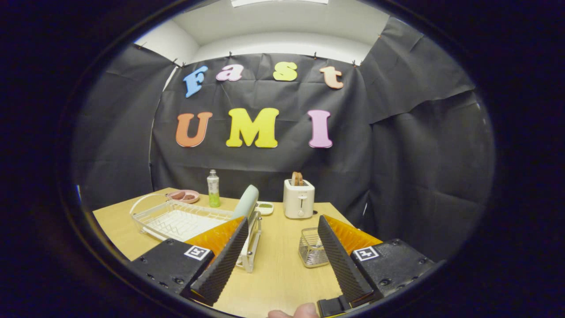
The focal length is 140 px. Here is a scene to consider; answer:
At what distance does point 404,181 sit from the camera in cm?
53.7

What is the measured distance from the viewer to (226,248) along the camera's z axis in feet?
0.248

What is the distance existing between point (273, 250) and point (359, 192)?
30.08 inches

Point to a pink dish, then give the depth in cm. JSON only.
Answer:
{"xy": [184, 195], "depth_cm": 67.5}

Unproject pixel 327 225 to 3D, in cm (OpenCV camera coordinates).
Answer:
(3.8, 6.6, 11.5)

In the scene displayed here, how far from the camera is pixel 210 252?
0.061m

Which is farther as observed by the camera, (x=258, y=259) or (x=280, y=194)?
(x=280, y=194)

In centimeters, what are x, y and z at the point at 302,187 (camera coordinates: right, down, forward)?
(6.3, 11.4, 57.5)

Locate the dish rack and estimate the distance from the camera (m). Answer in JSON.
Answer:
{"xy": [176, 219], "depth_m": 0.372}

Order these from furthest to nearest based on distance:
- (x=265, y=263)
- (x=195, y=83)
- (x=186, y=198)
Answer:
(x=195, y=83) > (x=186, y=198) > (x=265, y=263)

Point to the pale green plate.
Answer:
(246, 201)

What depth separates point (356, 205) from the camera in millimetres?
878

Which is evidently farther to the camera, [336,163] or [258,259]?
[336,163]

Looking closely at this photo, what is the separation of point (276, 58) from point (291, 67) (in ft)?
0.563

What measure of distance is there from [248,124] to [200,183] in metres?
0.555

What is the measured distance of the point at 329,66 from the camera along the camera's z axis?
0.852 meters

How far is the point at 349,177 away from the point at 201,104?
1.189 m

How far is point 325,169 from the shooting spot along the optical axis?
0.863 meters

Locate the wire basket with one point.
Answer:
(311, 247)

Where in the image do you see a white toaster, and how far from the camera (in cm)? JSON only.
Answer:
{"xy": [299, 198], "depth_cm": 54.8}

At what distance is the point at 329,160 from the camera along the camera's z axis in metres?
0.864

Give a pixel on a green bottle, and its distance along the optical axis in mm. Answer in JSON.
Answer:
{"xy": [213, 189], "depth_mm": 613}

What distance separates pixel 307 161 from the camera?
85.5 centimetres
